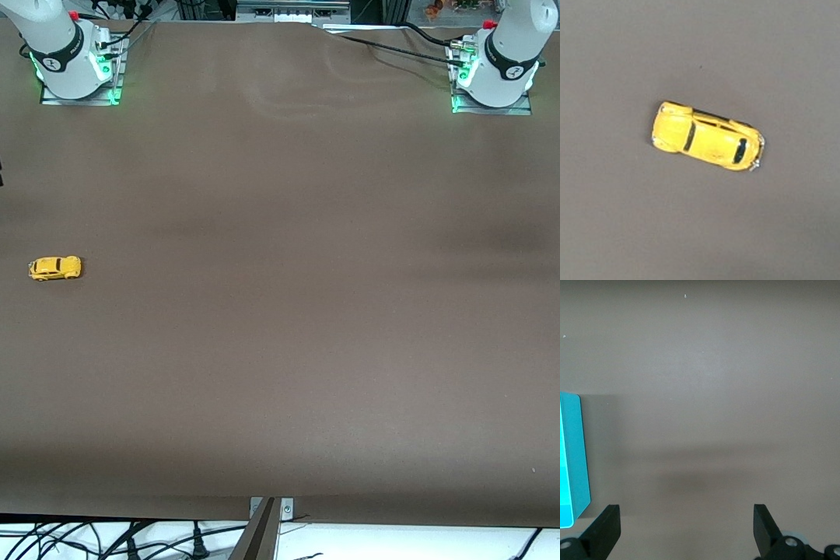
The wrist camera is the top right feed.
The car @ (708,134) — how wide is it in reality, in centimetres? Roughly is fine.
~4 cm.
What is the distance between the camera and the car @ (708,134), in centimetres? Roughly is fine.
~46 cm.
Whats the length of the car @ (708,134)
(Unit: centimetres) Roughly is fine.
~11 cm.
